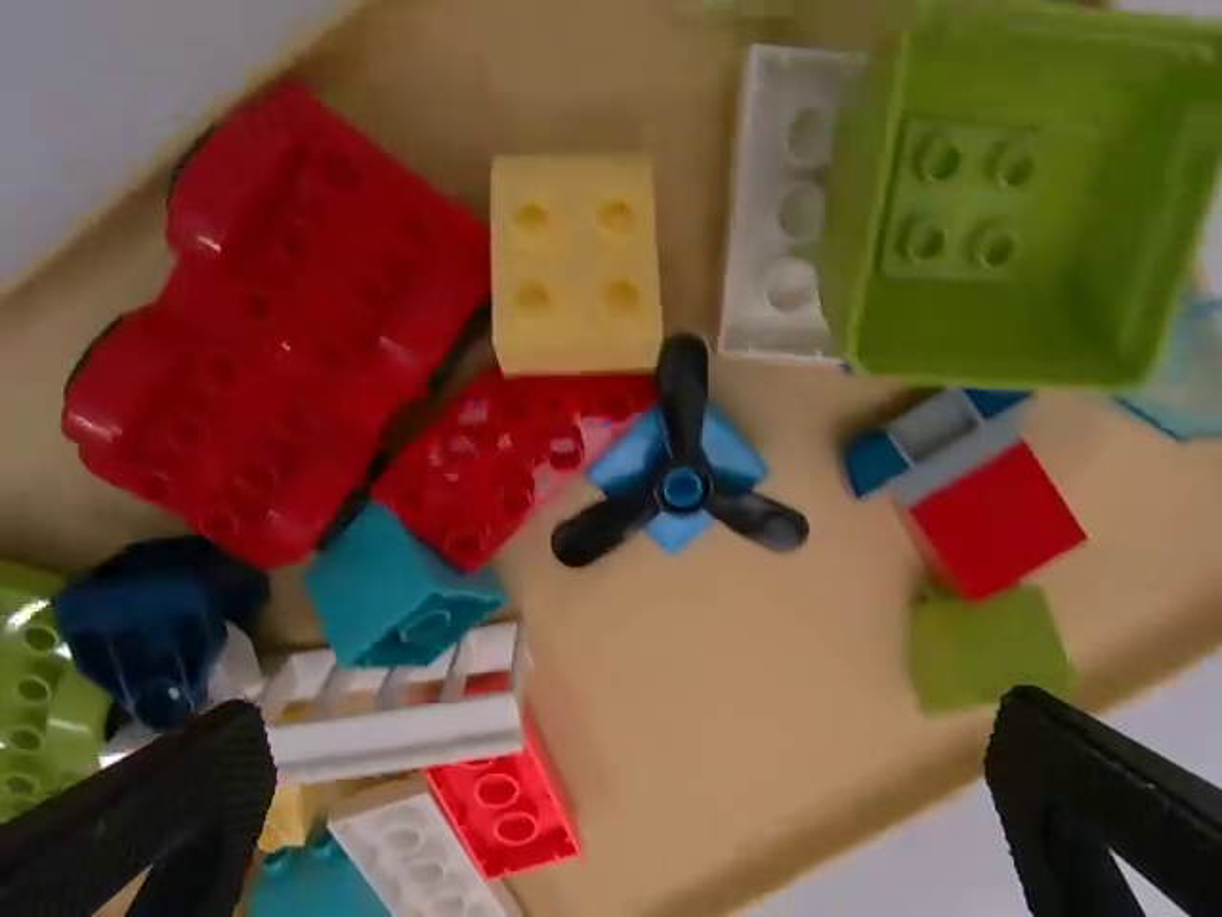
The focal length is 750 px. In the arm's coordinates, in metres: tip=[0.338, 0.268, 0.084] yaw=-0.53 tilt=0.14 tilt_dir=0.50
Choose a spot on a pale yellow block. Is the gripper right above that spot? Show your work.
Pale yellow block: pixel (575, 264)
Spot straight below the gripper: (604, 496)
Error right in the image ≈ -0.005 m
Error up in the image ≈ 0.053 m
Image right, in the arm's axes = (cos(yaw), sin(yaw)) = (cos(-0.53), sin(-0.53)) = (0.863, -0.506)
Image up, in the arm's axes = (-sin(yaw), cos(yaw)) = (0.506, 0.863)
Move = error right × image right + error up × image up = -0.005 × (0.863, -0.506) + 0.053 × (0.506, 0.863) = (0.023, 0.048) m
New position = tip + move = (0.338, 0.268) + (0.023, 0.048) = (0.361, 0.316) m
Distance to move = √(0.023² + 0.048²) = 0.053 m
Lined up (within 0.02 m)? 0.053 ≥ 0.02, so no
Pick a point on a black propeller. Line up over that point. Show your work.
Black propeller: pixel (682, 480)
Spot straight below the gripper: (604, 496)
Error right in the image ≈ 0.019 m
Error up in the image ≈ 0.004 m
Image right, in the arm's axes = (cos(yaw), sin(yaw)) = (cos(-0.53), sin(-0.53)) = (0.863, -0.506)
Image up, in the arm's axes = (-sin(yaw), cos(yaw)) = (0.506, 0.863)
Move = error right × image right + error up × image up = 0.019 × (0.863, -0.506) + 0.004 × (0.506, 0.863) = (0.018, -0.006) m
New position = tip + move = (0.338, 0.268) + (0.018, -0.006) = (0.356, 0.262) m
Distance to move = √(0.018² + (-0.006)²) = 0.019 m
Already lined up (within 0.02 m)? 0.019 < 0.02, so yes
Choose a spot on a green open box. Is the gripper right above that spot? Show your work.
Green open box: pixel (1165, 213)
Spot straight below the gripper: (604, 496)
Error right in the image ≈ 0.105 m
Error up in the image ≈ 0.063 m
Image right, in the arm's axes = (cos(yaw), sin(yaw)) = (cos(-0.53), sin(-0.53)) = (0.863, -0.506)
Image up, in the arm's axes = (-sin(yaw), cos(yaw)) = (0.506, 0.863)
Move = error right × image right + error up × image up = 0.105 × (0.863, -0.506) + 0.063 × (0.506, 0.863) = (0.122, 0.001) m
New position = tip + move = (0.338, 0.268) + (0.122, 0.001) = (0.460, 0.269) m
Distance to move = √(0.122² + 0.001²) = 0.122 m
Lined up (within 0.02 m)? 0.122 ≥ 0.02, so no
